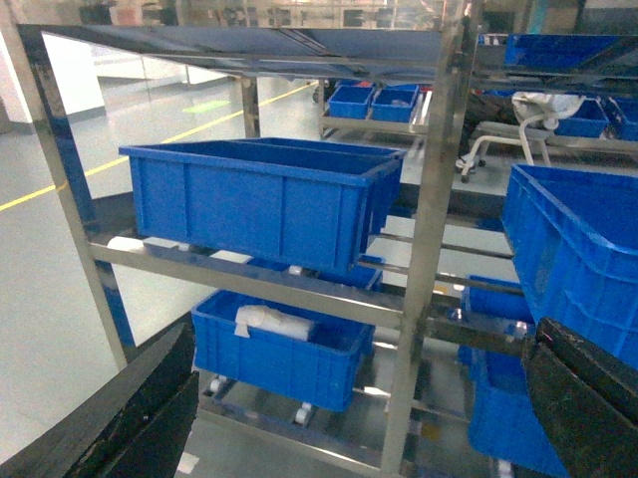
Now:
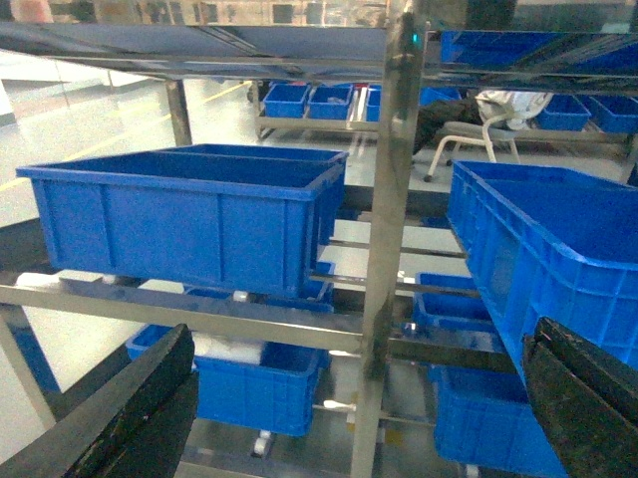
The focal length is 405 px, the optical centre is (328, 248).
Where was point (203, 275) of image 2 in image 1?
[264, 249]
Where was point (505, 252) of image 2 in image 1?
[548, 247]
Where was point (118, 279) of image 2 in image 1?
[191, 247]
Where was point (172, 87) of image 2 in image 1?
[247, 84]
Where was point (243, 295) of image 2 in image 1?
[298, 270]
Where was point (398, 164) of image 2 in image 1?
[446, 154]
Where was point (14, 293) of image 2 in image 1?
[106, 251]
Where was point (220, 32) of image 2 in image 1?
[296, 33]
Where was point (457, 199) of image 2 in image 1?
[511, 201]
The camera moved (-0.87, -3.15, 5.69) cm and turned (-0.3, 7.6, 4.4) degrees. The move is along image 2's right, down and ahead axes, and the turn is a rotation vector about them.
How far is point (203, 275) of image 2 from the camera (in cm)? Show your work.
Match in image 1: (264, 249)
Lens distortion: small
With the camera's turn undone = (264, 249) rotated by (0.3, -7.6, -4.4) degrees = (208, 254)
Disparity in y = 254 - 275 = -21 px
Pixels from centre = 254 - 248 = 6 px
Depth = (focal length * move down - pixels from centre * move ahead) / disparity = (405 * (-3.15) - 6 * 5.69) / (-21) = (-1275.75 - 34.14) / (-21) = -1309.89 / (-21) = 62.4 cm
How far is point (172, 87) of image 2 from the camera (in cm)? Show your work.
Match in image 1: (247, 84)
Lens distortion: small
With the camera's turn undone = (247, 84) rotated by (0.3, -7.6, -4.4) degrees = (176, 84)
Disparity in x = 176 - 172 = 4 px, too small to triangulate
Depth by eye ~ 115.0 cm
